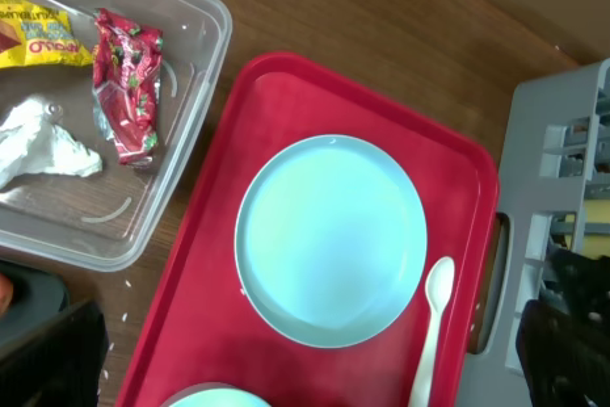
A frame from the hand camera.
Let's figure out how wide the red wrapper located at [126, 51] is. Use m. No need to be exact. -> roughly 0.04m
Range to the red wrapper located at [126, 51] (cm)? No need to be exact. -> roughly 33cm
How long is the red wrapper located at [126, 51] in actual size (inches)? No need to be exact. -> roughly 4in
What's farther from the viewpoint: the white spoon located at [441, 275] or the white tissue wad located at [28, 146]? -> the white spoon
